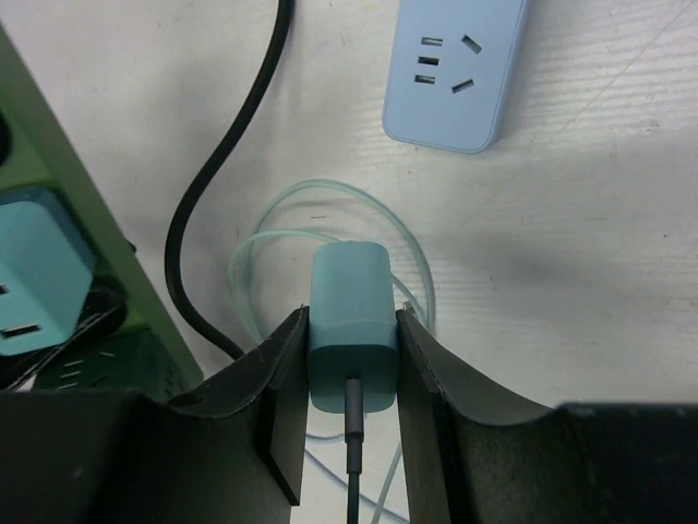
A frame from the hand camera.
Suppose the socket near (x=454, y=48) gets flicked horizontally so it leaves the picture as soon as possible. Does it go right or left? Right.
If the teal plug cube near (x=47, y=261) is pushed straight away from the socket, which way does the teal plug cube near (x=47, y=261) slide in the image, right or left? Left.
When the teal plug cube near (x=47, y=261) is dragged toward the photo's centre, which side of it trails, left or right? Left.
